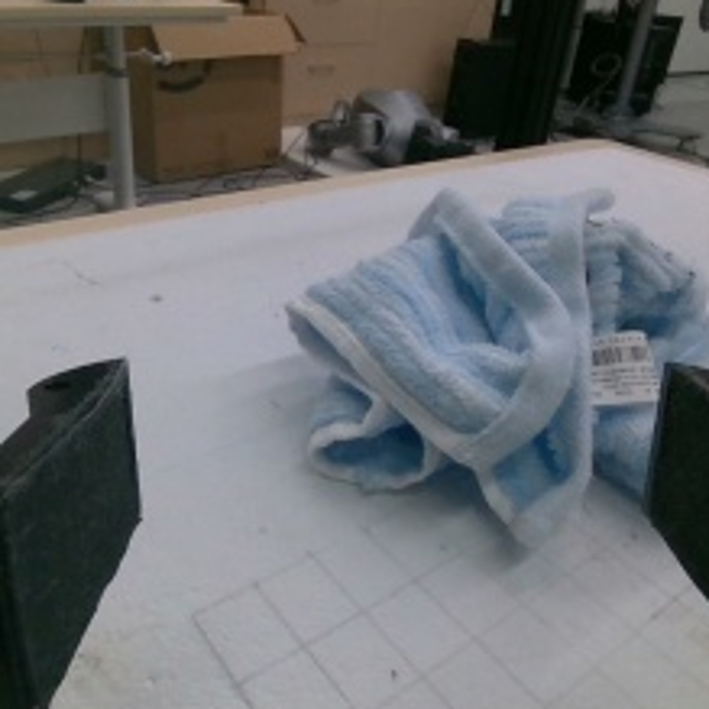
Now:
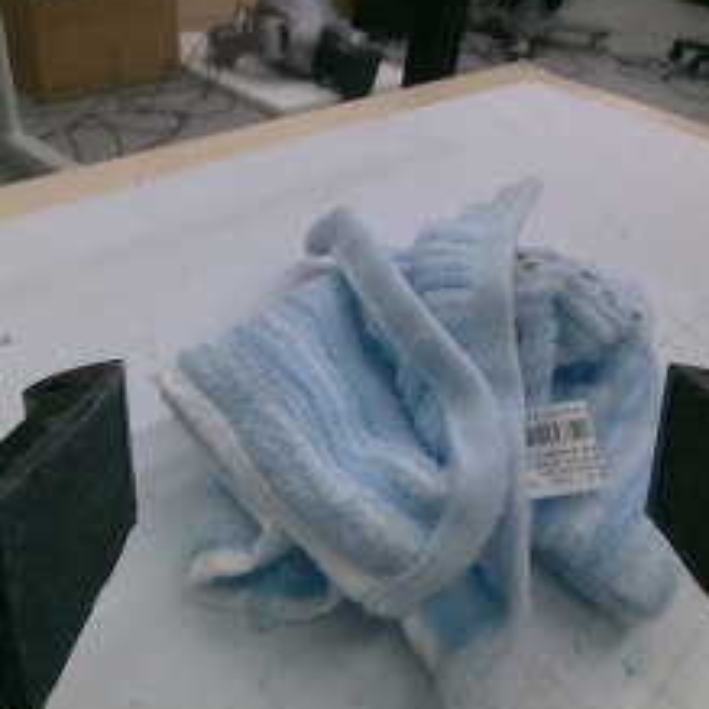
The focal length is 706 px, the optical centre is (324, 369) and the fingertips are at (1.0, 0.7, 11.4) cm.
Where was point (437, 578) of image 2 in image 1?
[514, 433]
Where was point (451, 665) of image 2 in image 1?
[524, 513]
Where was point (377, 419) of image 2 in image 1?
[467, 335]
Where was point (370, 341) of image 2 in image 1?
[463, 283]
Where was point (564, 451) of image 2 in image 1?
[625, 370]
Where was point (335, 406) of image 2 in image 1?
[434, 317]
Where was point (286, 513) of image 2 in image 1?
[392, 387]
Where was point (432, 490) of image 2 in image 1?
[512, 366]
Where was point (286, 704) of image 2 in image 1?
[384, 543]
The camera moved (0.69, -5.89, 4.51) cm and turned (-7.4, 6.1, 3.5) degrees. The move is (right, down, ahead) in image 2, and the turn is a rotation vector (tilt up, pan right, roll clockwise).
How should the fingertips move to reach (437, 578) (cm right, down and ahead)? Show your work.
Match in image 1: (514, 433)
Lens distortion: small
Without the rotation = (514, 433) rotated by (7.4, -6.1, -3.5) degrees = (436, 332)
Parallax in y = 332 - 578 = -246 px
Pixels from centre = 332 - 369 = -37 px
Depth = (focal length × move down - pixels from centre × move ahead) / parallax = (706 × (-5.89) - (-37) × 4.51) / (-246) = (-4158.34 - (-166.87)) / (-246) = -3991.47 / (-246) = 16.2 cm
Right of the camera = (x - centre x) × depth / focal length = (437 - 324) × 16.2 / 706 = 2.6 cm
Down from the camera = (y - centre y) × depth / focal length = (578 - 369) × 16.2 / 706 = 4.8 cm
Offset = (right, down, depth) - fingertips = (2.6, 4.8, 16.2) - (1.0, 0.7, 11.4) = (1.6, 4.1, 4.8) cm
Between the fingers? no
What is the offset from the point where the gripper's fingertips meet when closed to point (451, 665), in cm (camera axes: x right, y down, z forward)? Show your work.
Match in image 1: (524, 513)
Lens distortion: small
Without the rotation = (524, 513) rotated by (7.4, -6.1, -3.5) degrees = (448, 408)
Parallax in y = 408 - 665 = -257 px
Pixels from centre = 408 - 369 = 39 px
Depth = (focal length × move down - pixels from centre × move ahead) / parallax = (706 × (-5.89) - 39 × 4.51) / (-257) = (-4158.34 - 175.89) / (-257) = -4334.23 / (-257) = 16.9 cm
Right of the camera = (x - centre x) × depth / focal length = (451 - 324) × 16.9 / 706 = 3.0 cm
Down from the camera = (y - centre y) × depth / focal length = (665 - 369) × 16.9 / 706 = 7.1 cm
Offset = (right, down, depth) - fingertips = (3.0, 7.1, 16.9) - (1.0, 0.7, 11.4) = (2.0, 6.4, 5.5) cm
Between the fingers? no
